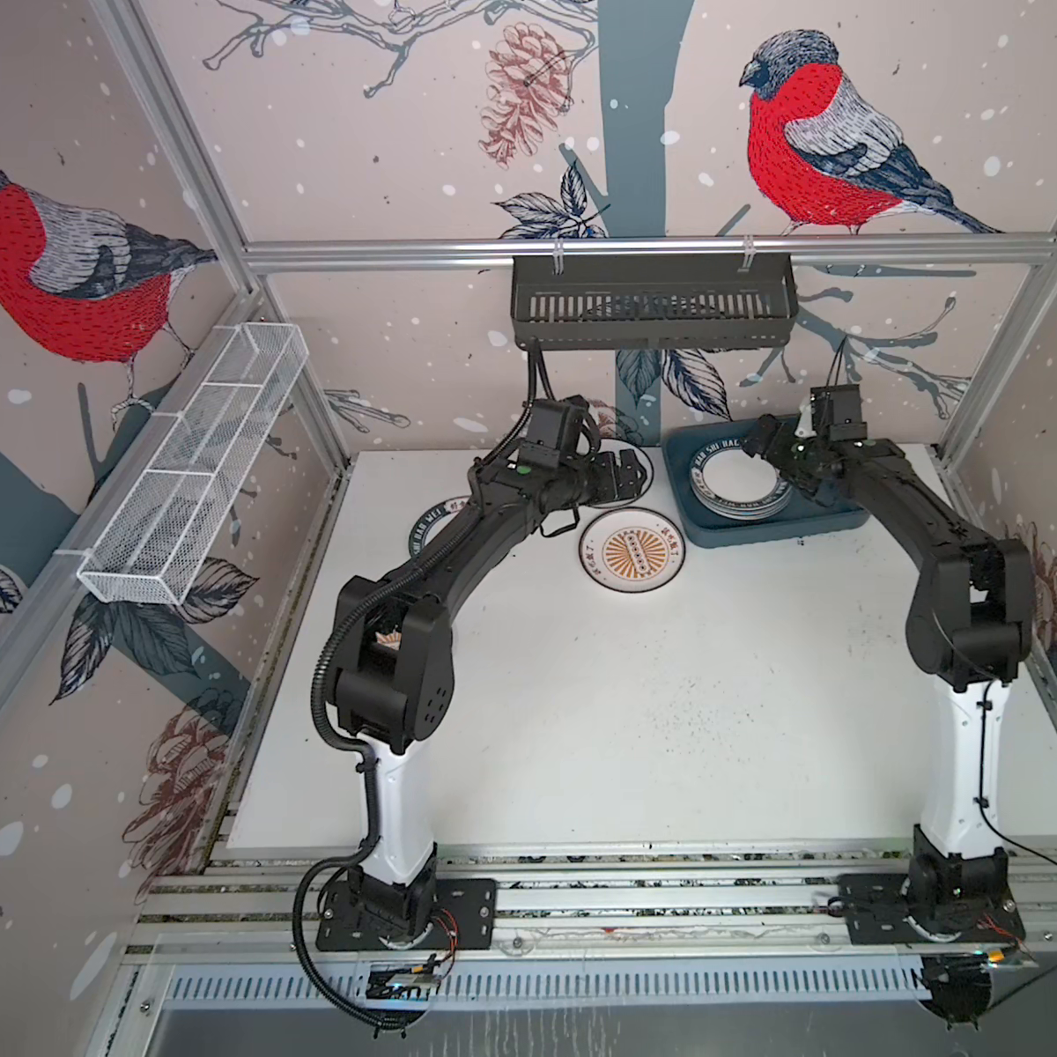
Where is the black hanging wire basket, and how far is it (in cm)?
(750, 300), 95.1 cm
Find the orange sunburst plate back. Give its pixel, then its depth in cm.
(624, 550), 107.9 cm
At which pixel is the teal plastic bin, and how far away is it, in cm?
(802, 516), 107.9 cm
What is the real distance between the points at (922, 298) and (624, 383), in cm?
50.6
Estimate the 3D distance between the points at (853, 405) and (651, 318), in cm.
39.1
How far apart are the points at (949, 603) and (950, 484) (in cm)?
74.1
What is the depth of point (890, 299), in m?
1.031
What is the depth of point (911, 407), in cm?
120.0
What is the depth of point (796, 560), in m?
1.082
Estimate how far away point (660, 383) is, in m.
1.167
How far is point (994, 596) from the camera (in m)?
0.625
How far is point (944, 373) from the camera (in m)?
1.139
